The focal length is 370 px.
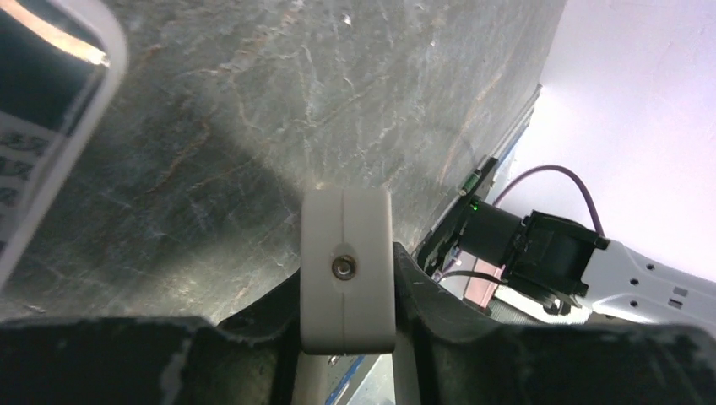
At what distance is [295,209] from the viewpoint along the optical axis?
0.15 metres

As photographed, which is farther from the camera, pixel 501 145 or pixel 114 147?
pixel 501 145

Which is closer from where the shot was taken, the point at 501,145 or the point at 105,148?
the point at 105,148

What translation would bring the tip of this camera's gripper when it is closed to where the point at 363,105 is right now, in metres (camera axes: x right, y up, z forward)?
(0.002, 0.061, 0.009)

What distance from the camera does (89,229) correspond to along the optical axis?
8.3cm

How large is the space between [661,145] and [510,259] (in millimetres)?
353

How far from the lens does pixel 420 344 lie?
66mm

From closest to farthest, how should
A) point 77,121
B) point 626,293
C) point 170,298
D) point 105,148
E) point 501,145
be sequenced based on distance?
1. point 77,121
2. point 105,148
3. point 170,298
4. point 626,293
5. point 501,145

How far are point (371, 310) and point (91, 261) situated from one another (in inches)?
2.68

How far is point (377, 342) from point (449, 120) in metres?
0.22

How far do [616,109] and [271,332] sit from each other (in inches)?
24.96

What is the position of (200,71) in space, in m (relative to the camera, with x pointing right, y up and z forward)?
(-0.040, 0.033, 0.089)

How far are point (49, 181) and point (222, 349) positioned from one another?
0.05m

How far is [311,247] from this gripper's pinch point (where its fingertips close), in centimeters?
7.8

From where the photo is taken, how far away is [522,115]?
54.2 cm

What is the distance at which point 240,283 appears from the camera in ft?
0.45

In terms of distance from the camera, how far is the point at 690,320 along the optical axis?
0.28 m

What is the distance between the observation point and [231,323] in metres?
0.07

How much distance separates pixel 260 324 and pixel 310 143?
0.08 m

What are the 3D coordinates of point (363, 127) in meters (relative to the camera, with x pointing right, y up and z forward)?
(0.000, 0.035, 0.167)

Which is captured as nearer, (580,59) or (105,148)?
(105,148)

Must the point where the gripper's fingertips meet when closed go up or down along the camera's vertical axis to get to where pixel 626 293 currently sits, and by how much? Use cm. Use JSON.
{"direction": "down", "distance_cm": 5.8}

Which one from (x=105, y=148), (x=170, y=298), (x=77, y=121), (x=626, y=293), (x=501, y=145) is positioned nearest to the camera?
(x=77, y=121)

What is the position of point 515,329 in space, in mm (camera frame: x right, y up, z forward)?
(14, -12, 35)

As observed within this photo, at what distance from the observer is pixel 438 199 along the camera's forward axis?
1.099 ft

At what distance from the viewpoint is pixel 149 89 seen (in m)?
0.08

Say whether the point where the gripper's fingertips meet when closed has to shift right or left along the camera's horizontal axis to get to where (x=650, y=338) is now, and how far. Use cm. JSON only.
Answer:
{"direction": "right", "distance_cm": 2.8}
